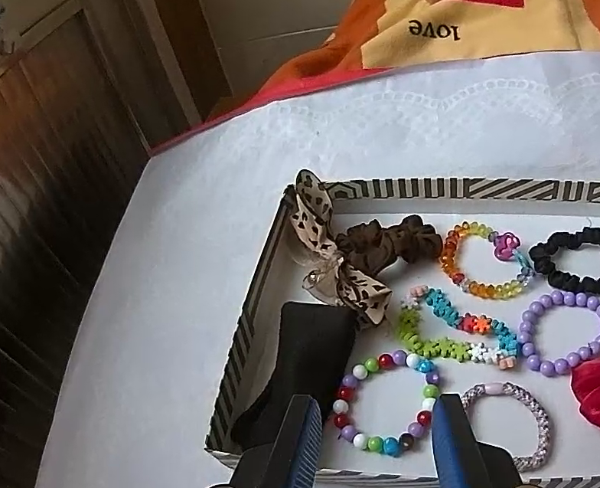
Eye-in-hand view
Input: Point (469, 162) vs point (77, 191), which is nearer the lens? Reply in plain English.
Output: Going with point (469, 162).
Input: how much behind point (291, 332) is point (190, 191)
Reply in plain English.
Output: Approximately 6.7 inches.
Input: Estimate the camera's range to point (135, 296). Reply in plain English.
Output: The depth is 15.6 inches.
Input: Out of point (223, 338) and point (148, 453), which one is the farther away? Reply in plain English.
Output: Point (223, 338) lies farther out.
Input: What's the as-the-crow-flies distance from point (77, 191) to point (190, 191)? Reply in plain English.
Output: approx 7.4 inches
